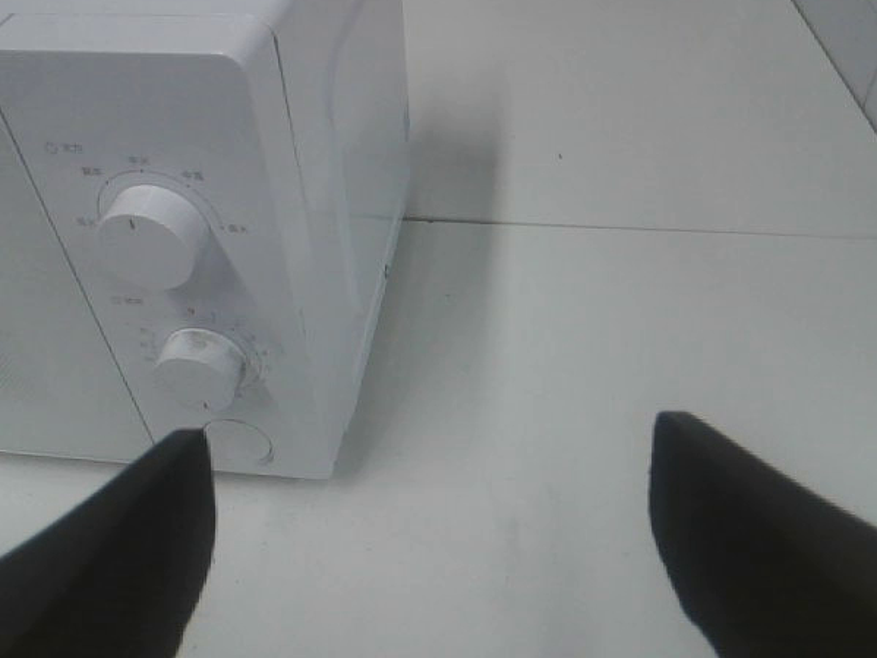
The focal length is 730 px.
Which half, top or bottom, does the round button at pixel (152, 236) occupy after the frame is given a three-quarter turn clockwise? bottom
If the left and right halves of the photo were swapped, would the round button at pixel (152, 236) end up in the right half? yes
